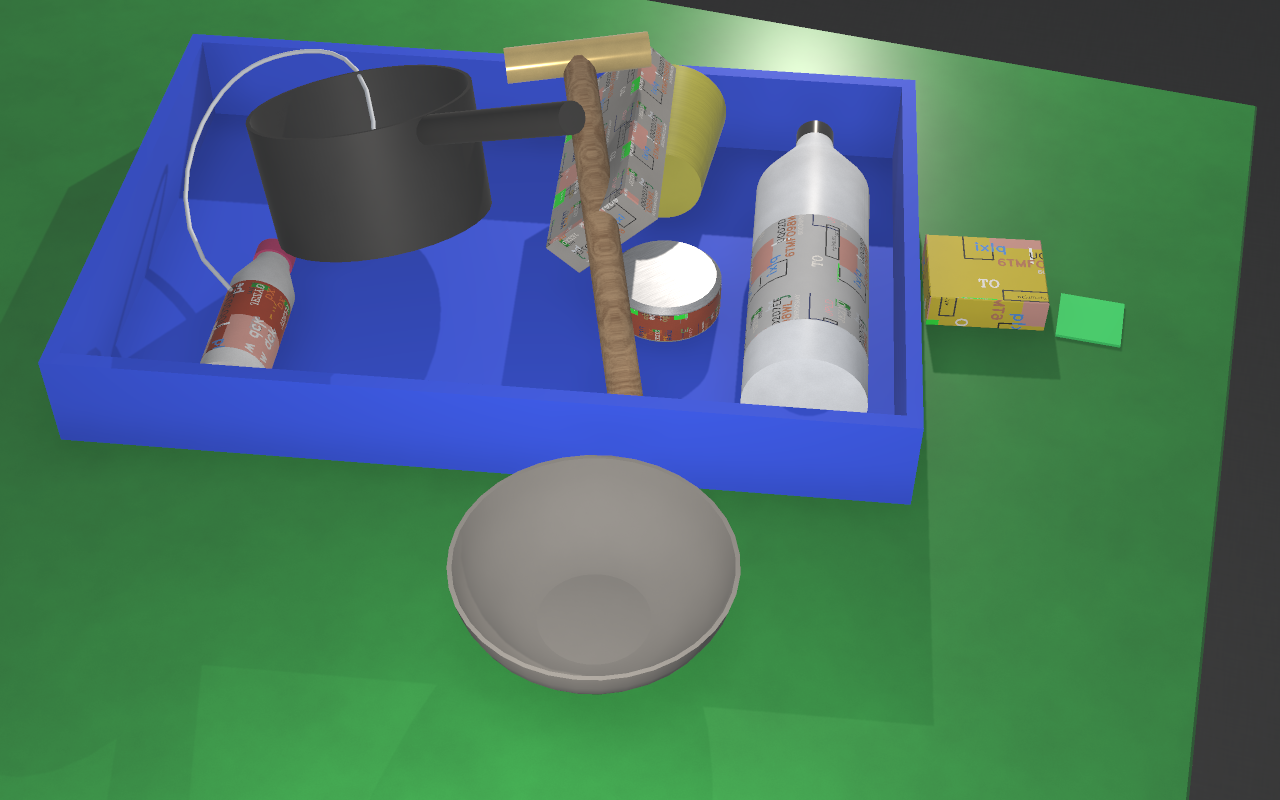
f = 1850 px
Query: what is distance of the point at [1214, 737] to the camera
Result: Relative to the camera, the point at [1214, 737] sits at a depth of 7.1 ft.
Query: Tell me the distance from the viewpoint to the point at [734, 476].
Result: The distance between the lens and the point at [734, 476] is 4.2 ft.
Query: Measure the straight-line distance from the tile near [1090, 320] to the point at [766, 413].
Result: Going straight from the tile near [1090, 320] to the point at [766, 413] covers 1.1 ft.
